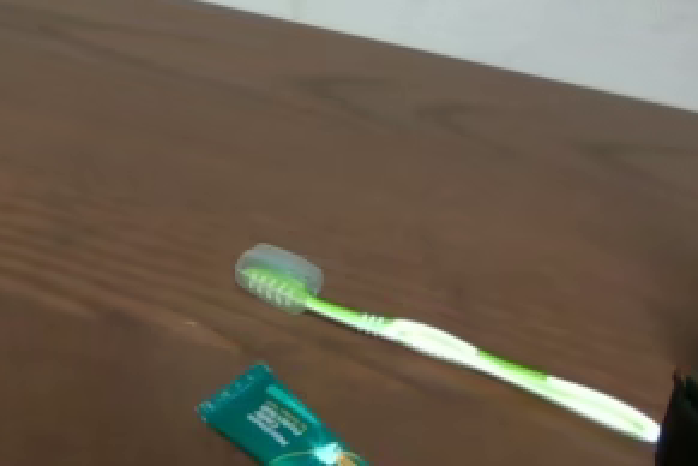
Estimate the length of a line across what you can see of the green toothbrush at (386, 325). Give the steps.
Physical span ≈ 18.6 cm
Edge pixels: (241, 260), (643, 441)
Span in the image = √((643 - 241)² + (441 - 260)²) = 441 px
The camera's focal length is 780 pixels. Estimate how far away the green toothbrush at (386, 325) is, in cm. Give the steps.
Depth = focal length · physical span / span in the image = 780 · 18.6 / 441 = 32.9 cm
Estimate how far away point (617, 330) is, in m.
0.378
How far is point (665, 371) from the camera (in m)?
0.358
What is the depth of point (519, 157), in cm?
50.5
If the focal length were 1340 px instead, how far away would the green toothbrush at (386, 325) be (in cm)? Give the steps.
Depth = focal length · physical span / span in the image = 1340 · 18.6 / 441 = 56.5 cm
